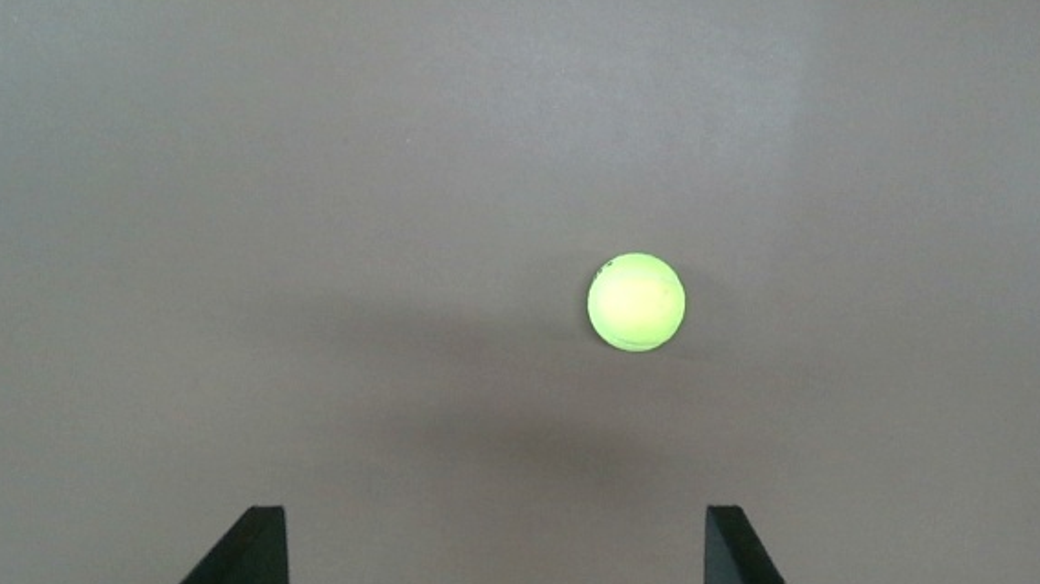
Width of the yellow-green tennis ball seen at (638, 293) please.
1. 2.5 in
2. 4.9 in
1.
depth from camera for the yellow-green tennis ball seen at (638, 293)
1. 9.1 in
2. 18.3 in
3. 4.5 in
2.
